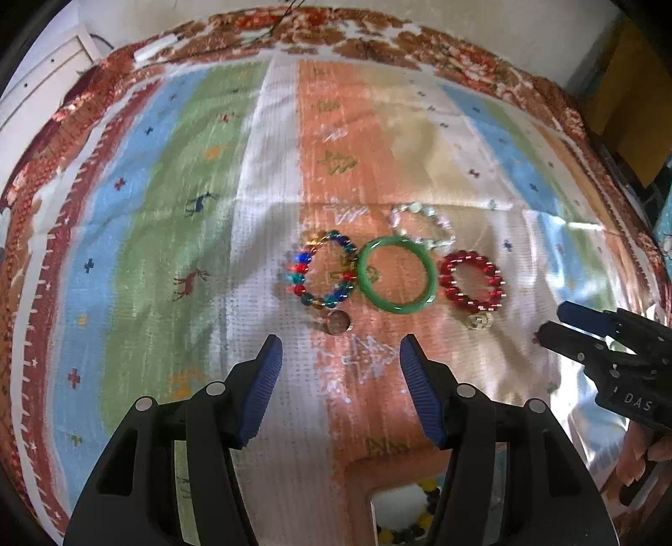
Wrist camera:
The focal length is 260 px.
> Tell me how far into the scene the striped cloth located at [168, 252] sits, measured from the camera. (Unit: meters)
Roughly 0.192m.
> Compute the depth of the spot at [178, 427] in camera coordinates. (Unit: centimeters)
It's about 6.1cm away.
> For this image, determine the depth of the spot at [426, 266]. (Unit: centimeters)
22.9cm, roughly.
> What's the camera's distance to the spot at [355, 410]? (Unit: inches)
Maybe 6.7in.
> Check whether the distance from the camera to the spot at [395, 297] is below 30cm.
yes
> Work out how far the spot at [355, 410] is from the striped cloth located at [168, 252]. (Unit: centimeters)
Roughly 20.3cm.
